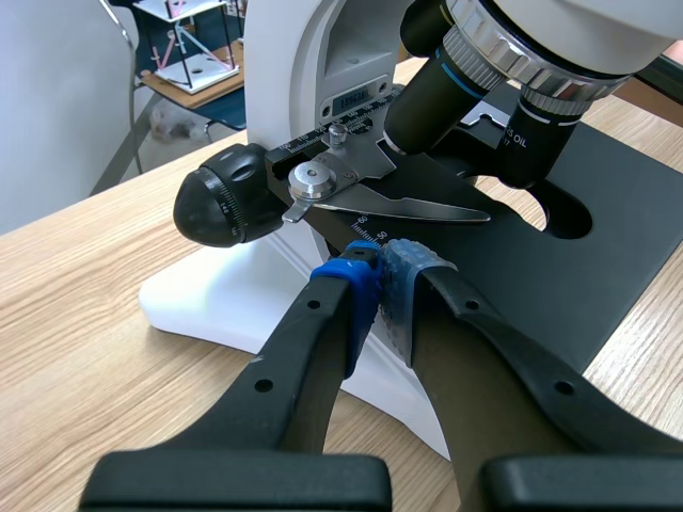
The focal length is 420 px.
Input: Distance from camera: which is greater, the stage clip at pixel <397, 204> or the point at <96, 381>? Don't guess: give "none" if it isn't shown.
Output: point at <96, 381>
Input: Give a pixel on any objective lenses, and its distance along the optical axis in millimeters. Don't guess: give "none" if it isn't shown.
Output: <448, 86>, 131 millimetres
